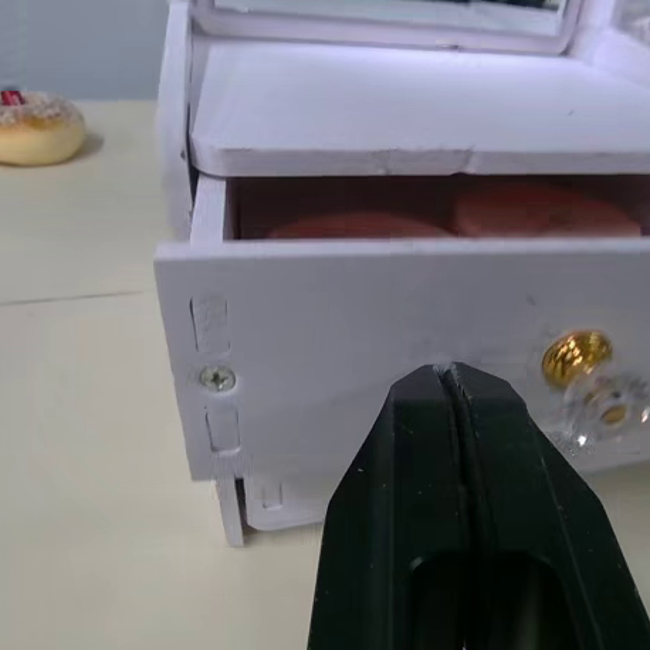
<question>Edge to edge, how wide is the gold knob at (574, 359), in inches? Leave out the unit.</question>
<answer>0.5</answer>
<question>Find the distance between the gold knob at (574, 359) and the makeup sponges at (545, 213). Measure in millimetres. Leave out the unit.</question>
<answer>65</answer>
